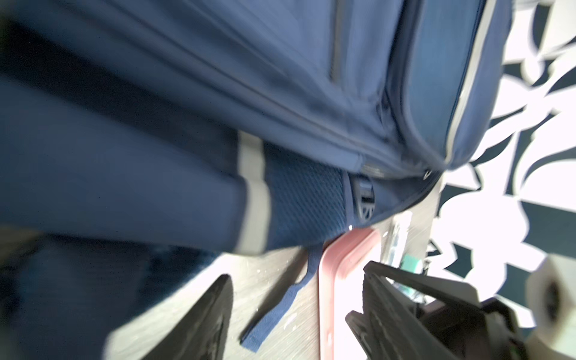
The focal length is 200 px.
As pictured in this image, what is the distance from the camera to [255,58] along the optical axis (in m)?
0.064

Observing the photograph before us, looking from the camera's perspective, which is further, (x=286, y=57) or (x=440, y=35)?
(x=440, y=35)

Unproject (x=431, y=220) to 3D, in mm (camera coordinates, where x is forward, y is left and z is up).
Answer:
(589, -401, -132)

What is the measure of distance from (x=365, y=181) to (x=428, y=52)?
9.0 cm

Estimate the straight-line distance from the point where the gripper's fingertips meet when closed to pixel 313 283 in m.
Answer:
0.137

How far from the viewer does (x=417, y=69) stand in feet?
0.420

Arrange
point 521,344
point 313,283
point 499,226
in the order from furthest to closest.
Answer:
point 499,226 > point 313,283 > point 521,344

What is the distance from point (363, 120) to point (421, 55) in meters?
0.063

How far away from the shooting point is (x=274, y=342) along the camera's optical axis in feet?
0.615

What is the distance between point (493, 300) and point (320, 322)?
6.38 inches

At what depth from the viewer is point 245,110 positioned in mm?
70

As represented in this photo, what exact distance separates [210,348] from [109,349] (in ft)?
0.272

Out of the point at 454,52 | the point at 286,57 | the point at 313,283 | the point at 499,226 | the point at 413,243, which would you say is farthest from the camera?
the point at 499,226

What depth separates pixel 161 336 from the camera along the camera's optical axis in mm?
115

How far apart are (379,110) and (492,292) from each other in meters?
0.769

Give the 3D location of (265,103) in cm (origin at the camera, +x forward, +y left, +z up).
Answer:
(7.2, 1.0, 2.3)

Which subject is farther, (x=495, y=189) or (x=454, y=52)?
(x=495, y=189)

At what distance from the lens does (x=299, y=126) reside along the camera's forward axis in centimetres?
8.4

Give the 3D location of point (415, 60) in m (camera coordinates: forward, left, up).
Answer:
(0.122, -0.073, 0.064)

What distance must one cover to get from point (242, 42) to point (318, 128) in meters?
0.044

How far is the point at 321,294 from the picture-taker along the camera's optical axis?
0.218m

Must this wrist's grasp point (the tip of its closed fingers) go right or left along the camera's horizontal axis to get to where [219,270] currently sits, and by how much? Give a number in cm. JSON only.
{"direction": "left", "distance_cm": 4.9}

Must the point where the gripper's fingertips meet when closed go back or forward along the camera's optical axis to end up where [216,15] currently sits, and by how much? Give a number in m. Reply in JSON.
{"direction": "back", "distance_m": 0.040}

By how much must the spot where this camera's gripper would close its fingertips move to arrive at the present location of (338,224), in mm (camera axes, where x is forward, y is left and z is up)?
(22, -26, 23)

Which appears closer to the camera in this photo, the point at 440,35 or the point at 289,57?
the point at 289,57

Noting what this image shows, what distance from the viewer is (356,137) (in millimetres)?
113

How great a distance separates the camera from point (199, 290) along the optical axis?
126mm
